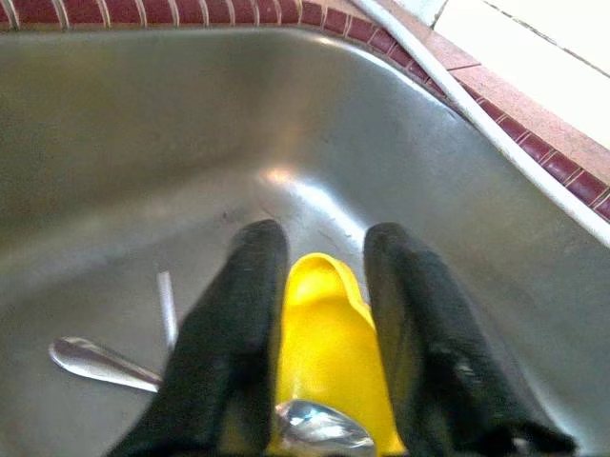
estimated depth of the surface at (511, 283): 0.26 meters.
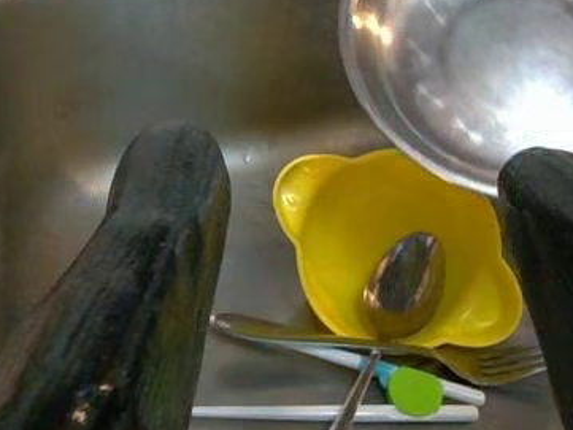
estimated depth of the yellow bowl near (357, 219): 0.34 meters.
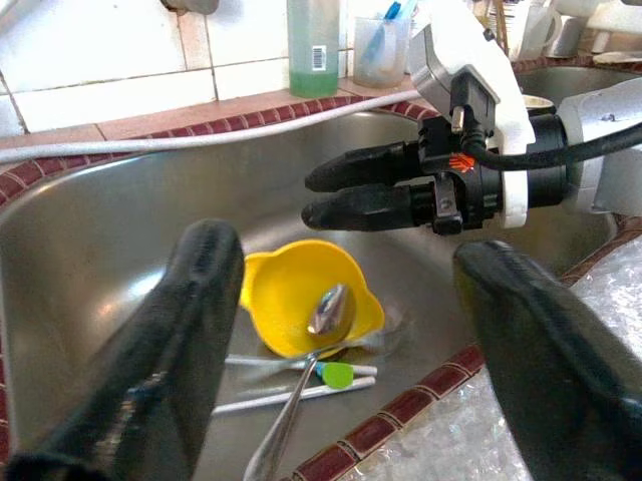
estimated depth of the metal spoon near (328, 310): 0.35 meters.
